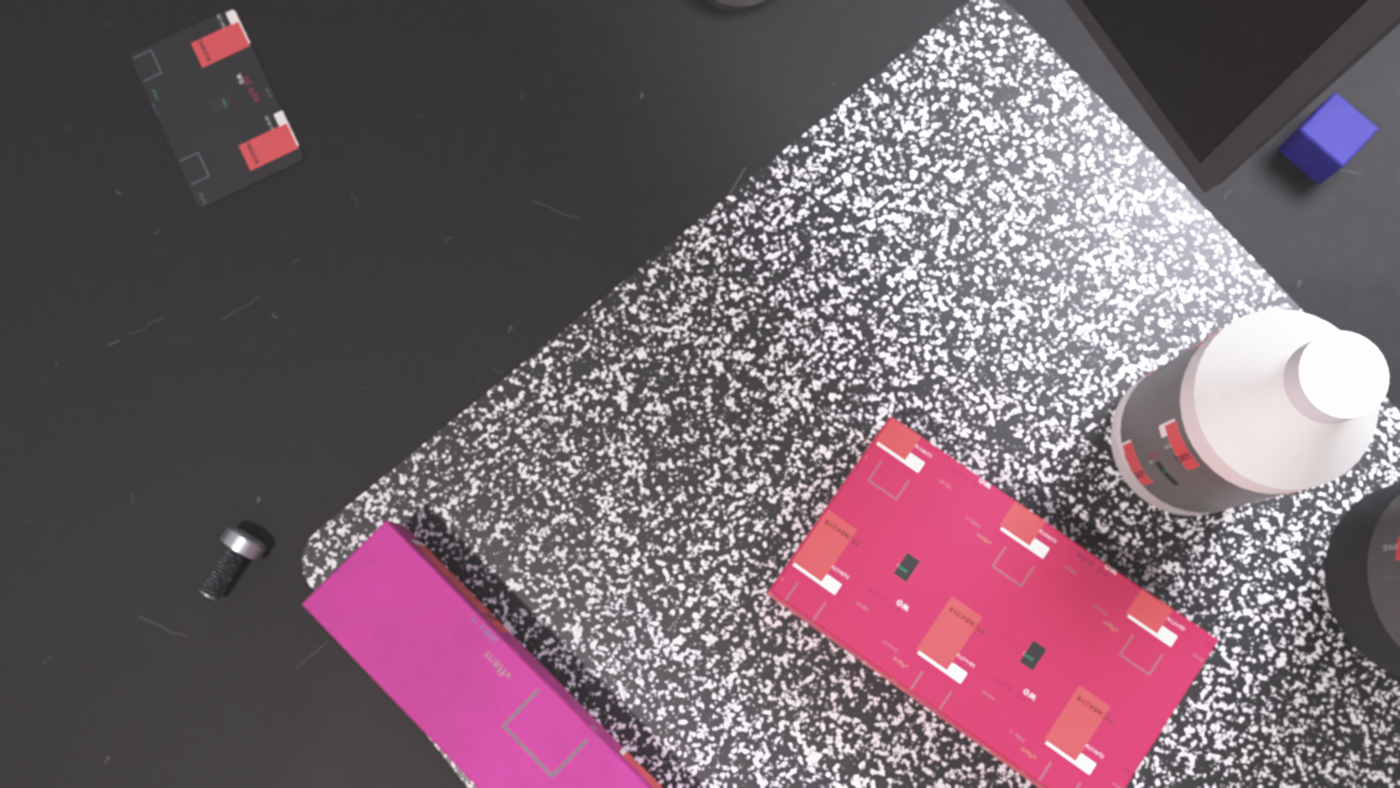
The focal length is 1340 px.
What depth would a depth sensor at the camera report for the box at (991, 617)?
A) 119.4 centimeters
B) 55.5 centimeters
B) 55.5 centimeters

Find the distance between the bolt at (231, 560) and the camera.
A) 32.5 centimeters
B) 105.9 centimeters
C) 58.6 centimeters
C) 58.6 centimeters

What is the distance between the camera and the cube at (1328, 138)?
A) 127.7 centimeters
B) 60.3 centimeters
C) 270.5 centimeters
B) 60.3 centimeters

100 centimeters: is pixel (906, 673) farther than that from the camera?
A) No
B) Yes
A) No

